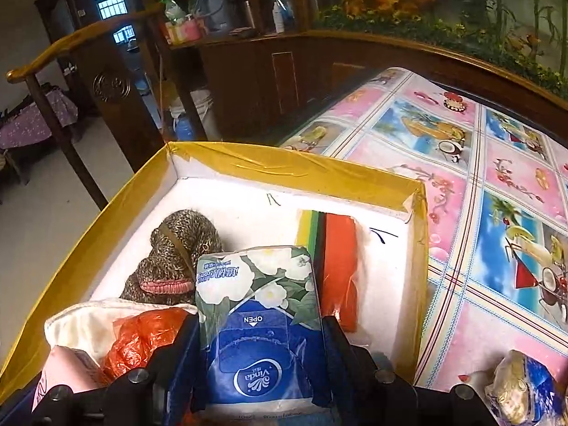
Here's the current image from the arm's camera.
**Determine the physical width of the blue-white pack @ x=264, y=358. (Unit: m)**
Close to 0.048 m.

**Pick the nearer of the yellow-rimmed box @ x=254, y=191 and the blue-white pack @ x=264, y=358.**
The blue-white pack is nearer.

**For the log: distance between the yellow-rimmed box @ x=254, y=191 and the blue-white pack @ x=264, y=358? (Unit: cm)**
About 17.5 cm, straight-line.

